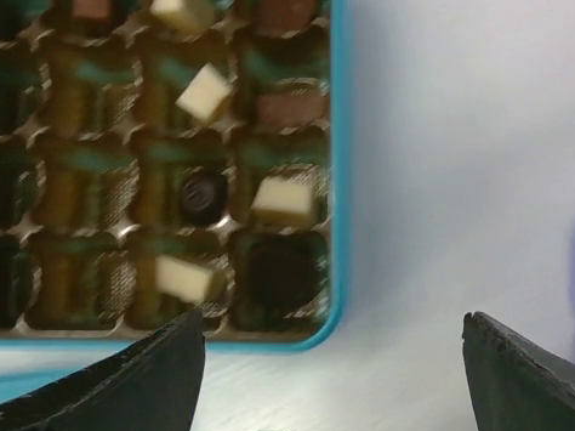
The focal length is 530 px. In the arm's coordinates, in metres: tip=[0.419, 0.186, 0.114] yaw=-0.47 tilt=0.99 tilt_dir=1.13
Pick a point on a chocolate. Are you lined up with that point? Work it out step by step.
Chocolate: at (204, 90)
Spot straight below the gripper: (339, 321)
Gap right in the image: about -0.061 m
Gap up in the image: about 0.100 m
Image right, in the arm's axes = (cos(yaw), sin(yaw)) = (cos(-0.47), sin(-0.47)) = (0.892, -0.453)
Image up, in the arm's axes = (-sin(yaw), cos(yaw)) = (0.453, 0.892)
Move = gap right * image right + gap up * image up = -0.061 * (0.892, -0.453) + 0.100 * (0.453, 0.892) = (-0.009, 0.117) m
Target = tip + move = (0.419, 0.186) + (-0.009, 0.117) = (0.410, 0.303) m
Length of the move = sqrt((-0.009)^2 + 0.117^2) = 0.117 m
Lined up (within 0.02 m)? 0.117 >= 0.02, so no
